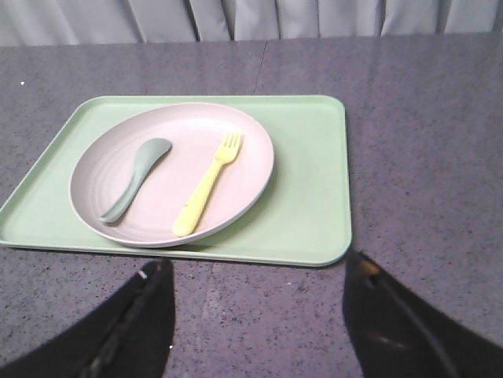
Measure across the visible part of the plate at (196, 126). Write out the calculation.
Physical size ≈ 21.6 cm
Edges: (73, 208), (271, 142)
Size in the image = √((271 − 73)² + (208 − 142)²) = 209 px
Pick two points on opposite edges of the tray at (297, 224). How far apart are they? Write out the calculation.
Physical size ≈ 37.5 cm
Edges: (21, 181), (347, 181)
Size in the image = 347 − 21 = 326 px
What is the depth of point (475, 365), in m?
0.061
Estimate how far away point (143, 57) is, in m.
0.677
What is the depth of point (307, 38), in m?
0.668
